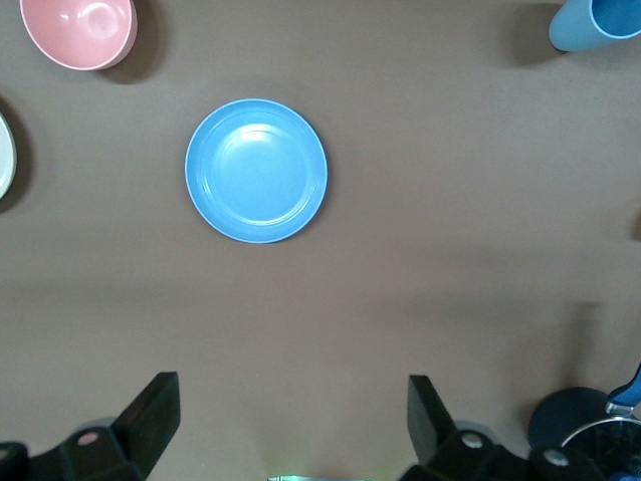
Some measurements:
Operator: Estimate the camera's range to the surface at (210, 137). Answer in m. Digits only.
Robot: 0.544
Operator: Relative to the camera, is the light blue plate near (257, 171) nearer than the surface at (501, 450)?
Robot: no
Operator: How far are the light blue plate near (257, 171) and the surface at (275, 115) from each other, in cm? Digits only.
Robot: 8.1
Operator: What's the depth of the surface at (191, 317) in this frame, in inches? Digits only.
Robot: 24.3
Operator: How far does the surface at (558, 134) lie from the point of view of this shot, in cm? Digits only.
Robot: 53.9
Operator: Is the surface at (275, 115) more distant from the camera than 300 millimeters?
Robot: yes
